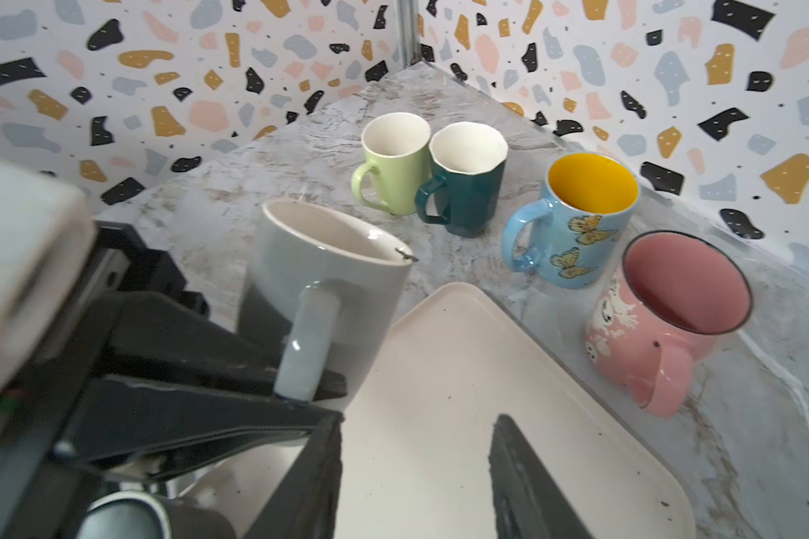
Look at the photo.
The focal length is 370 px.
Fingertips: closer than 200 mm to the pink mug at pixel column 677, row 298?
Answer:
nope
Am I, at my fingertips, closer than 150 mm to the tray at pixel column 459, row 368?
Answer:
nope
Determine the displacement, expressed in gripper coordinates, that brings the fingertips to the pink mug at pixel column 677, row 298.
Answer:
227 mm right, then 111 mm down, then 194 mm forward
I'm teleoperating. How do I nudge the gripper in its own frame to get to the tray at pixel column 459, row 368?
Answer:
46 mm right, then 194 mm down, then 202 mm forward
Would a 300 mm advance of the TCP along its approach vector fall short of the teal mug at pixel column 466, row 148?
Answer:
yep
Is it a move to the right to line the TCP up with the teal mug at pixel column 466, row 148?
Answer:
yep
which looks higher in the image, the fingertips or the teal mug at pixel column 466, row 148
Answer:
the teal mug at pixel column 466, row 148
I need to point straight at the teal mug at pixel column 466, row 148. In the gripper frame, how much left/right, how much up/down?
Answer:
65 mm right, then 39 mm down
